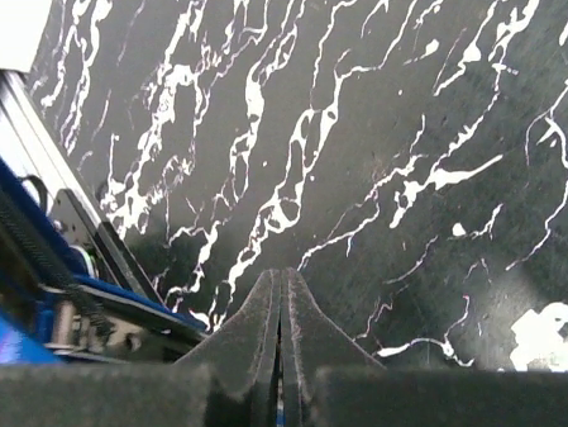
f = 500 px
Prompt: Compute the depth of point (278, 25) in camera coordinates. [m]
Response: 0.310 m or so.

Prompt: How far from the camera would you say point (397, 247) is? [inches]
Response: Point (397, 247) sits about 10.1 in away.

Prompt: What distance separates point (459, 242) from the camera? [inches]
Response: Approximately 9.3 in.

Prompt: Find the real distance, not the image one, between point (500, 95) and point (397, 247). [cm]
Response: Looks like 8.8 cm.

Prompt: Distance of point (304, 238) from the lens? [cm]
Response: Depth: 29.7 cm.

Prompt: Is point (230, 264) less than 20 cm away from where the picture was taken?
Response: no

